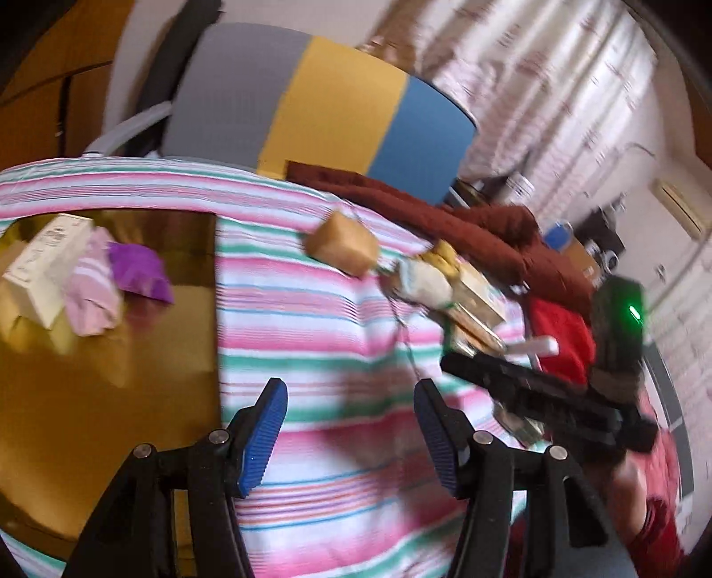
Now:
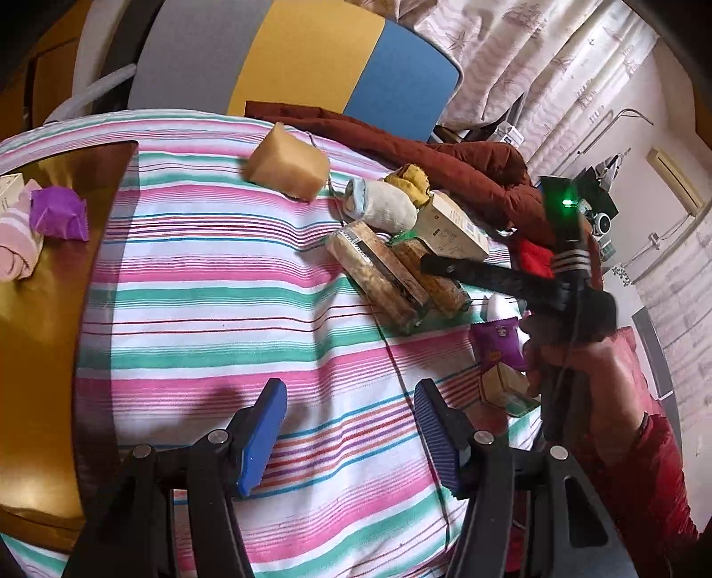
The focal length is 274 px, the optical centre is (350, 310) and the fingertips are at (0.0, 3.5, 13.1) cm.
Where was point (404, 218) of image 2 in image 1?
[442, 298]
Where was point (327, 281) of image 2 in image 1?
[384, 352]
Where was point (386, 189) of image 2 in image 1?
[426, 271]
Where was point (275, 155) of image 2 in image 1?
[337, 240]
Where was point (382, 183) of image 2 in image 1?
[423, 264]
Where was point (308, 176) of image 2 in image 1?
[362, 258]
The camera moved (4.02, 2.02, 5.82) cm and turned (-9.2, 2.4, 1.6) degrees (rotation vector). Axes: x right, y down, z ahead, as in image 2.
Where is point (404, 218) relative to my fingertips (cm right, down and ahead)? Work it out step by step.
Match in image 1: (442, 298)
Lens distortion: too large to triangulate
Depth by eye: about 26.4 cm
Right of the camera: about 5.6 cm
Down from the camera: about -9.4 cm
From the fingertips = (right, down, depth) - fingertips = (5.6, -9.4, 26.4) - (0.0, 3.5, 13.1) = (5.6, -12.9, 13.3) cm
Between the fingers? no
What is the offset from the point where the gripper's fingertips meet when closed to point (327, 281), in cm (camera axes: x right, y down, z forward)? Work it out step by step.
Match in image 1: (384, 352)
Lens distortion: small
Corrected for the turn = (384, 352) rotated by (9.2, -2.4, -1.6) degrees = (373, 307)
Disparity in x = 373 - 327 = 46 px
Pixels from centre = 373 - 350 = 23 px
Depth = (focal length * move right - pixels from centre * move ahead) / disparity = (274 * 4.02 - 23 * 5.82) / 46 = (1101.48 - 133.86) / 46 = 967.62 / 46 = 21.0 cm
Right of the camera = (x - centre x) * depth / focal length = (327 - 350) * 21.0 / 274 = -1.8 cm
Down from the camera = (y - centre y) * depth / focal length = (281 - 310) * 21.0 / 274 = -2.2 cm
From the fingertips = (right, down, depth) - fingertips = (-1.8, -2.2, 21.0) - (0.0, 3.5, 13.1) = (-1.8, -5.7, 7.9) cm
Between the fingers? no
